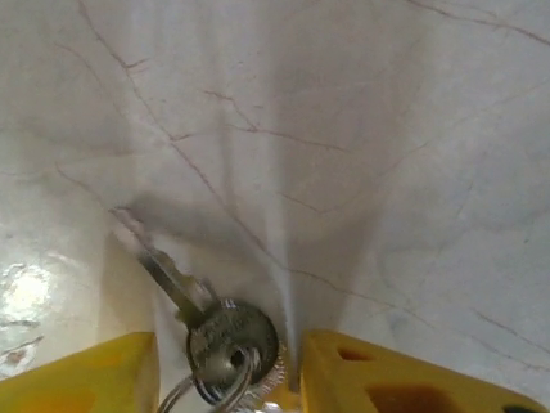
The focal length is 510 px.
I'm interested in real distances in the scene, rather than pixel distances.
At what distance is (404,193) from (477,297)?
2.4 cm

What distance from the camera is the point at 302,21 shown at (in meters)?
0.083

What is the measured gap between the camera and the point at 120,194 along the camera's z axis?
8.8 cm

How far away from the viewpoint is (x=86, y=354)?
8.0cm

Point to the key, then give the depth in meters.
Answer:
(229, 336), 0.092 meters

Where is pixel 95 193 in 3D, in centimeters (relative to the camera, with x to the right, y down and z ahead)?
(-3.2, -0.2, 8.8)

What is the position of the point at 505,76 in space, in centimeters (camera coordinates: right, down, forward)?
(3.9, -2.2, 8.8)

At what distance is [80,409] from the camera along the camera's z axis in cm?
7.2

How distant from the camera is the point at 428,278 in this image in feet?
0.313

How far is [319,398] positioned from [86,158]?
2.16 inches

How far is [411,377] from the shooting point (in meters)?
0.076

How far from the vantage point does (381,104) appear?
87 millimetres

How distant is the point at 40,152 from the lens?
8.6 cm

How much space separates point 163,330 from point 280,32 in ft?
0.190

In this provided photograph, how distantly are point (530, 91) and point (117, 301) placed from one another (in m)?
0.081
